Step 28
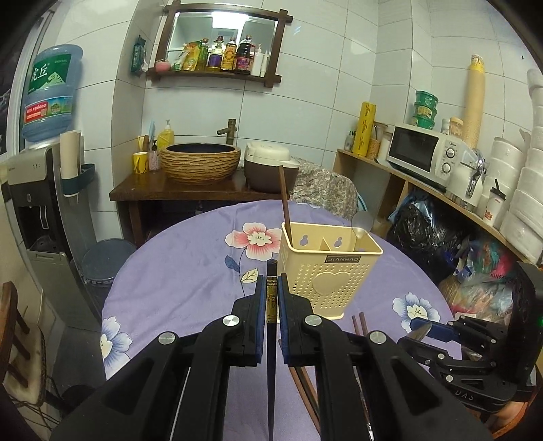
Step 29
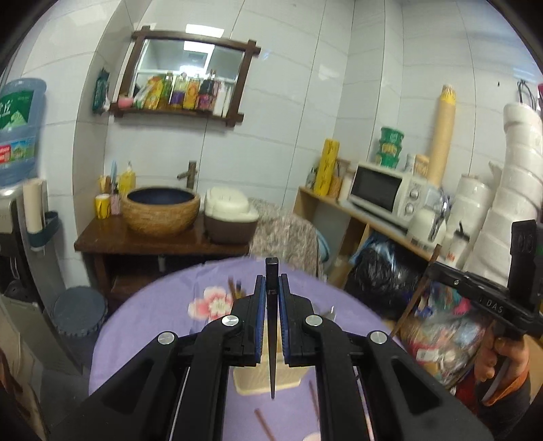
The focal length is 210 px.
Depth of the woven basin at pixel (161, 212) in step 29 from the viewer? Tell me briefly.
Depth: 718mm.
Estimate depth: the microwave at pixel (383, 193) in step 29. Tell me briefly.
Its depth is about 941mm.
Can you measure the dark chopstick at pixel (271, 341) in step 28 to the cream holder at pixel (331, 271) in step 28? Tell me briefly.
Around 179mm, point to point.
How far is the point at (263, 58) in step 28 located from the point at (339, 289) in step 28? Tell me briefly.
1207mm
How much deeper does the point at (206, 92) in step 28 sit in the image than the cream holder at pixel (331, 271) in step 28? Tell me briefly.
It's 689mm deeper.
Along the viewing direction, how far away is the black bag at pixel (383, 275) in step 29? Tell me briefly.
Depth: 794mm.
